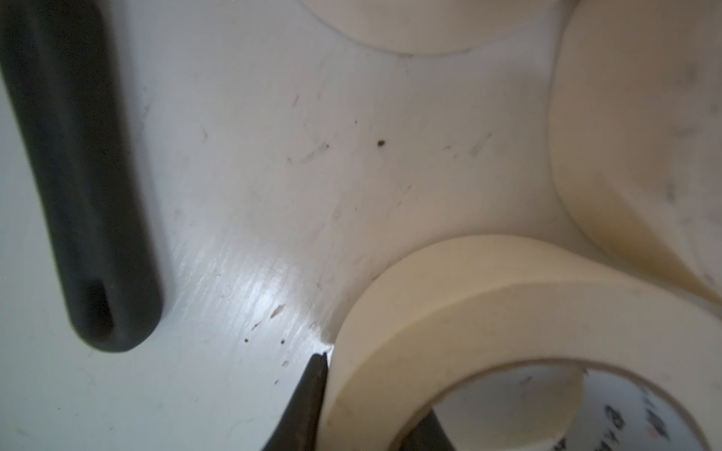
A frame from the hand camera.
Does pointing the jaws straight at the black handle seen at (84, 221) require an upward or a downward shift in the gripper camera image? Tell me briefly. -> Up, toward the black handle seen at (84, 221).
How far apart sideways are the gripper tips and the black handle seen at (84, 221), and in what direction? Roughly is fine. Answer in a sentence. -> That's 0.08 m to the left.
